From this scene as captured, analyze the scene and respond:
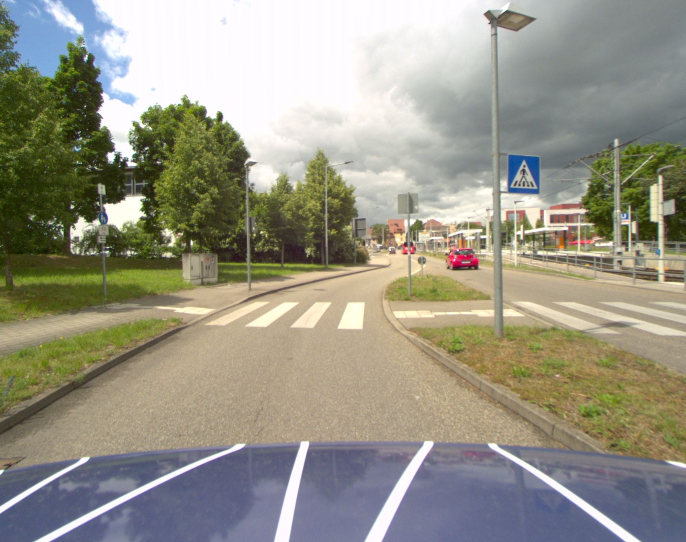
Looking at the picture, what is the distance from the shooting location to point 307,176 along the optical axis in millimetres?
33556

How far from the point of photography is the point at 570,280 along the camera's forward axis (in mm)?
16932

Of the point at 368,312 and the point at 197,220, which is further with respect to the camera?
the point at 197,220

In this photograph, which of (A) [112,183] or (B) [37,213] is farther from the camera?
(A) [112,183]

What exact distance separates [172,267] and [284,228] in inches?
299

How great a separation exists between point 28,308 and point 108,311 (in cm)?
179

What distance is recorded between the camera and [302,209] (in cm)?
2518

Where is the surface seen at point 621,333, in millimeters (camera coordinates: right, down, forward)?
(5093, 1141, 7433)

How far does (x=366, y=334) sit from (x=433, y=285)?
25.6 feet

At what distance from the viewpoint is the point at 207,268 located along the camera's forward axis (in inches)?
621

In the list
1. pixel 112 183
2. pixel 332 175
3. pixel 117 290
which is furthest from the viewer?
pixel 332 175

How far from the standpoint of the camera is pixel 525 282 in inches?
696

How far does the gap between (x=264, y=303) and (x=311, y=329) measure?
14.4 ft

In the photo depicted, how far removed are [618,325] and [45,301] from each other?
542 inches

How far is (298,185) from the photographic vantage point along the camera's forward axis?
2687cm

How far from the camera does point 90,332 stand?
23.9 feet

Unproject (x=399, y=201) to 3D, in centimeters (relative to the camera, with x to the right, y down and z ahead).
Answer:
(161, -208, 1107)

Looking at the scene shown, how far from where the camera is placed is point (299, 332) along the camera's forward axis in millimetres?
7891

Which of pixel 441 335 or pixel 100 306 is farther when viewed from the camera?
pixel 100 306

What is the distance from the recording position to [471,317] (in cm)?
916

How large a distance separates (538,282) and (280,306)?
12.1m

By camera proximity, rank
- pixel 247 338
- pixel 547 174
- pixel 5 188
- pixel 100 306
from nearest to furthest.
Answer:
pixel 547 174, pixel 247 338, pixel 5 188, pixel 100 306

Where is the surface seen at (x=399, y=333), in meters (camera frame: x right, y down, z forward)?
(1.08, 1.26, 7.65)
